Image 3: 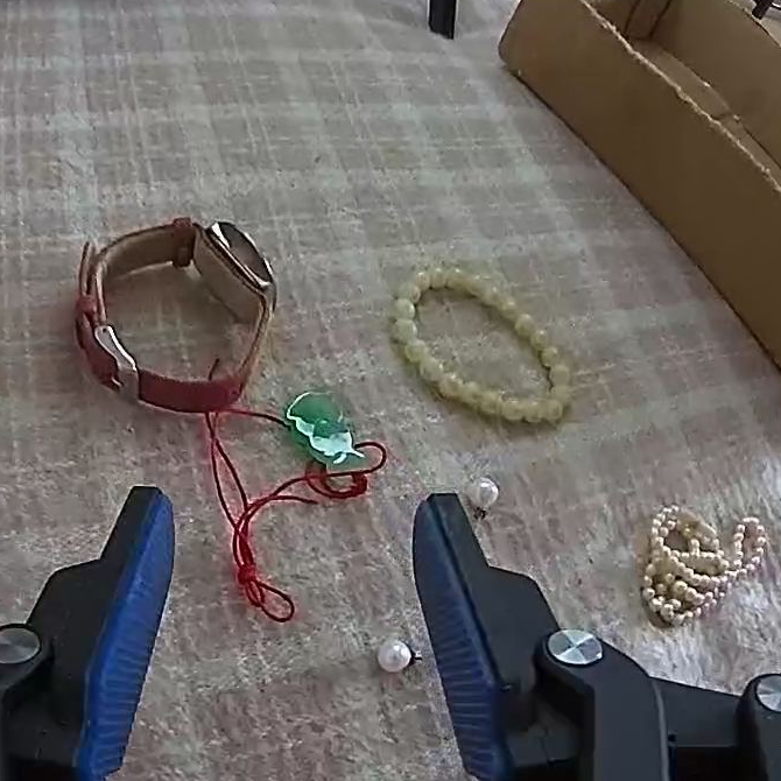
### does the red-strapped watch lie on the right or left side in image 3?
left

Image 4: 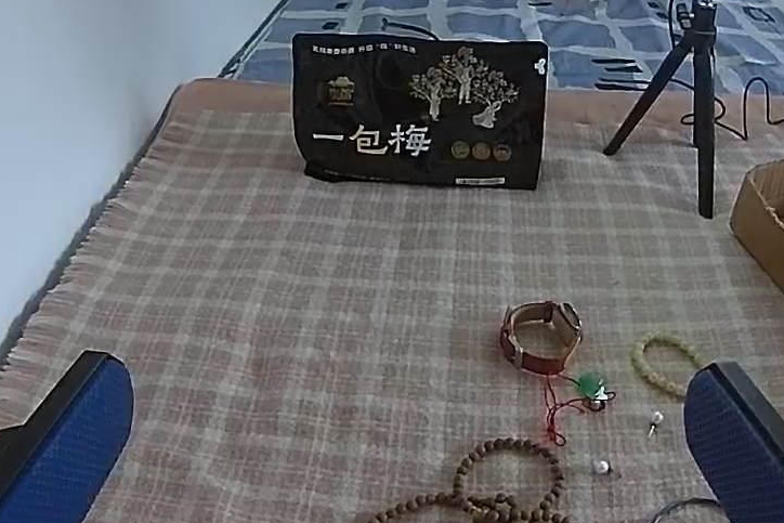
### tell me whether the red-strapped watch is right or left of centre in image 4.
right

